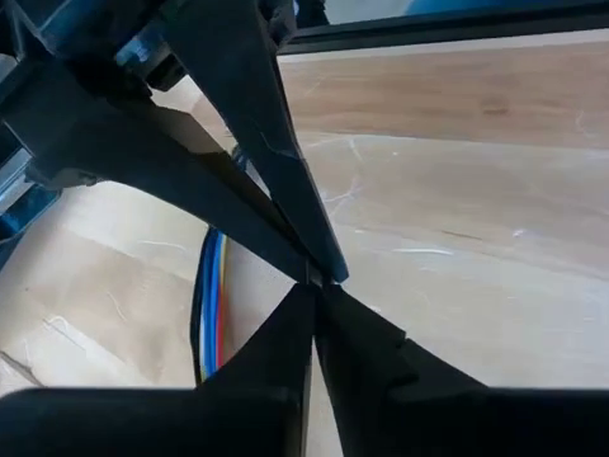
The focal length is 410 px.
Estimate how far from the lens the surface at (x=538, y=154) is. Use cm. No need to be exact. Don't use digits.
Fourteen centimetres
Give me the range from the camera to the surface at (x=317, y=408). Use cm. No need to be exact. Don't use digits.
Fourteen centimetres
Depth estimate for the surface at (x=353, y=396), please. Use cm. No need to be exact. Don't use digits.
Eight centimetres
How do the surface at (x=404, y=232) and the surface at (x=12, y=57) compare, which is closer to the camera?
The surface at (x=12, y=57)
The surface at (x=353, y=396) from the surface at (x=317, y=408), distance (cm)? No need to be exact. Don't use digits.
Six centimetres
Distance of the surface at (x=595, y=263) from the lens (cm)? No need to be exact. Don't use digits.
Twelve centimetres
